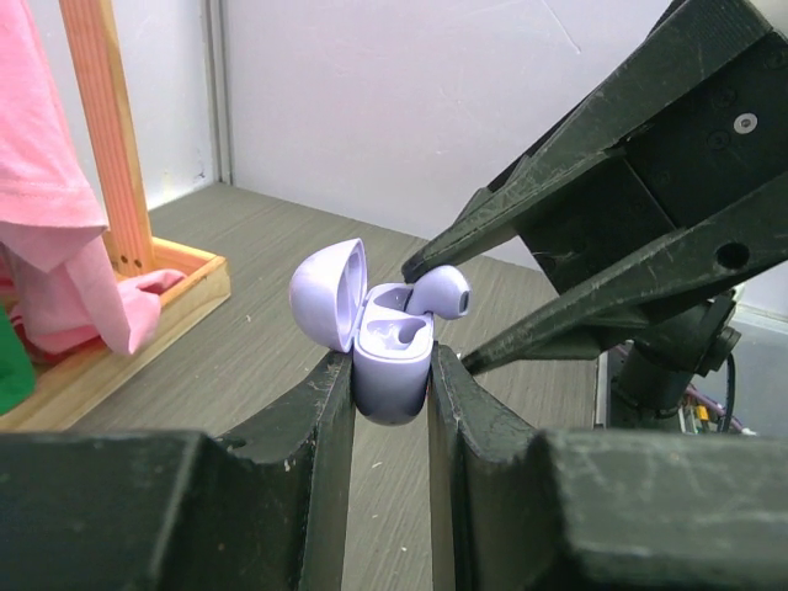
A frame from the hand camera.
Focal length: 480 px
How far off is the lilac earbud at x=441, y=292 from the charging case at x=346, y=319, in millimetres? 28 millimetres
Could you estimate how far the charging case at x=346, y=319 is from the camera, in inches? 4.9 inches
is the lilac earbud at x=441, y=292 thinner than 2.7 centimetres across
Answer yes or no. Yes
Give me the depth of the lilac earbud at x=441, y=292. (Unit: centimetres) 13.5 centimetres
